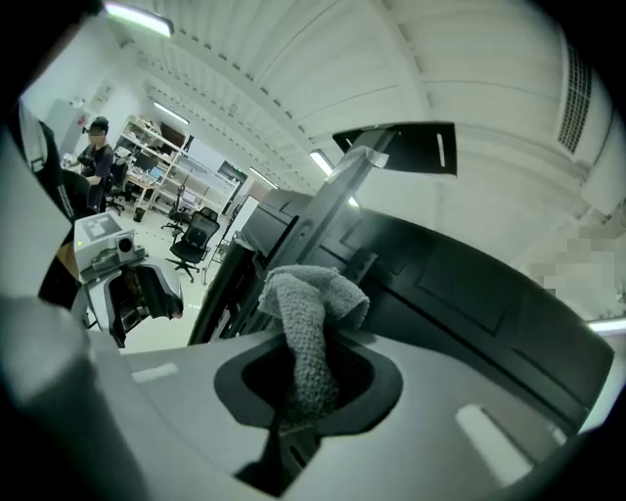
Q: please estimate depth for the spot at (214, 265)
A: About 294 cm.
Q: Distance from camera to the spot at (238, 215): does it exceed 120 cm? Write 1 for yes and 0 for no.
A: 1
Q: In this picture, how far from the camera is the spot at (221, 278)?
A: About 27 cm.
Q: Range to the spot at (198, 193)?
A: That's 368 cm.
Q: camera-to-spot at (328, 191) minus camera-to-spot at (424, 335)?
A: Around 7 cm deeper.
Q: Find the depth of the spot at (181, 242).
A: Its depth is about 200 cm.
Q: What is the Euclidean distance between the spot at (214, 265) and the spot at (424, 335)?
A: That's roughly 367 cm.
